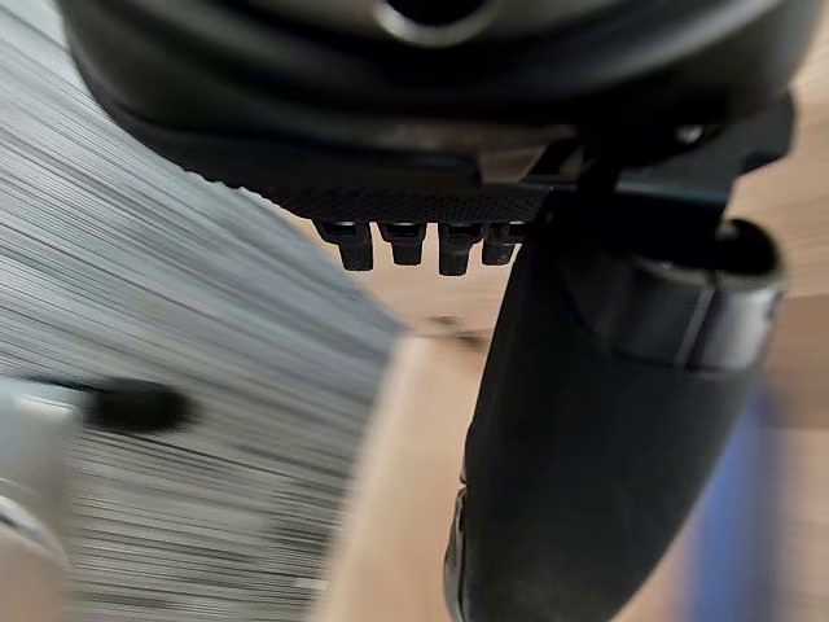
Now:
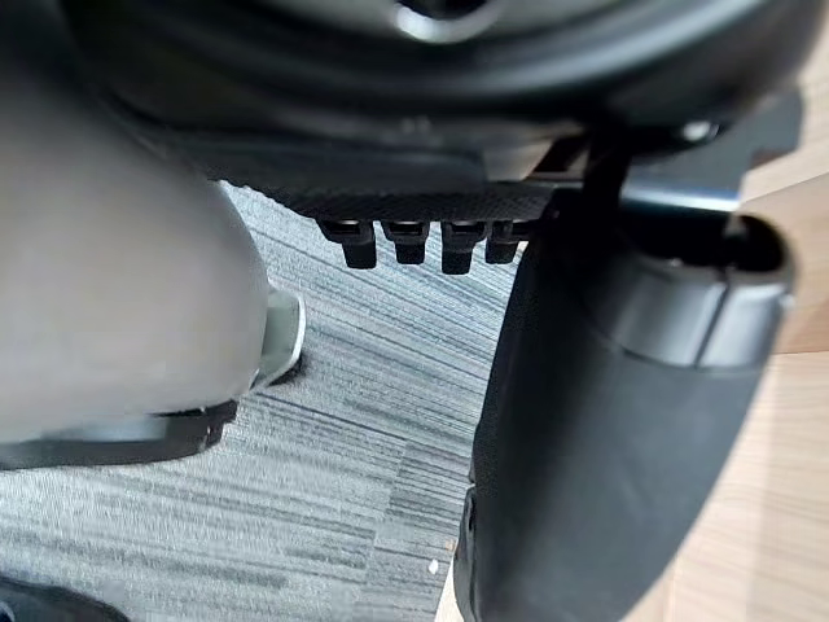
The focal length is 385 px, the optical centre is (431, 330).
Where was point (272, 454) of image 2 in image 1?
[151, 491]
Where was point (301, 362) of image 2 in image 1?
[187, 412]
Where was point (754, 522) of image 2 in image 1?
hidden
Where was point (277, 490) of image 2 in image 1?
[160, 525]
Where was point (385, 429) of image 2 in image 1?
[265, 467]
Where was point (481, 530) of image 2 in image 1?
on the gripper
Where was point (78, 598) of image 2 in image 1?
out of view
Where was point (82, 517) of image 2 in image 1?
out of view
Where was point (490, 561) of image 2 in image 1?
on the gripper
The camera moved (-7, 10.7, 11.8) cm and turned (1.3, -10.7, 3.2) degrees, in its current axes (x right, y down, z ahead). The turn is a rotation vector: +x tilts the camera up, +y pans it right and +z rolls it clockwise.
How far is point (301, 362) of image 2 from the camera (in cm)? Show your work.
In image 1: (187, 412)
Lens distortion: small
Without the rotation = (187, 412) rotated by (-1.3, 10.7, -3.2) degrees = (282, 424)
Parallax in y = 424 - 362 = 62 px
Pixels from centre = 424 - 330 = 94 px
Depth = (focal length × move down - pixels from centre × move ahead) / parallax = (385 × 10.7 - 94 × 11.8) / 62 = (4119.5 - 1109.2) / 62 = 3010.3 / 62 = 48.6 cm
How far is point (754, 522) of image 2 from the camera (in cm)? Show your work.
In image 1: hidden, so can't triangulate
Depth ≈ 52.0 cm
